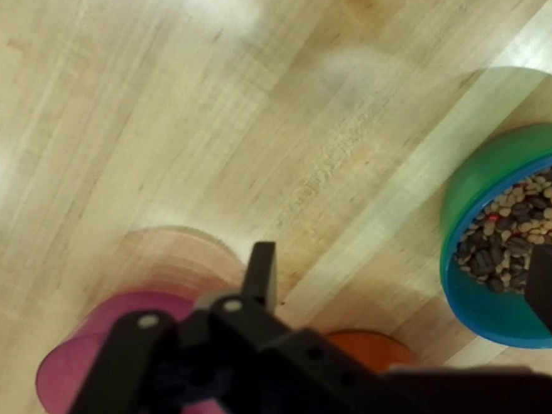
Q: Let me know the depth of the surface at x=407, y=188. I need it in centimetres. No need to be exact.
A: Close to 26 centimetres.
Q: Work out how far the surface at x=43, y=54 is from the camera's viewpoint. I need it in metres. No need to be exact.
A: It's about 0.23 metres away.
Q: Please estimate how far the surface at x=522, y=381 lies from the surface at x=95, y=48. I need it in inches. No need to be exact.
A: roughly 9 inches
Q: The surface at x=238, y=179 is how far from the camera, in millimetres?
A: I'd estimate 258 millimetres.
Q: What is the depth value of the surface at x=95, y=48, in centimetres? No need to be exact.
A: About 22 centimetres.
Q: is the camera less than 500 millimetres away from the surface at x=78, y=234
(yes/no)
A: Yes.
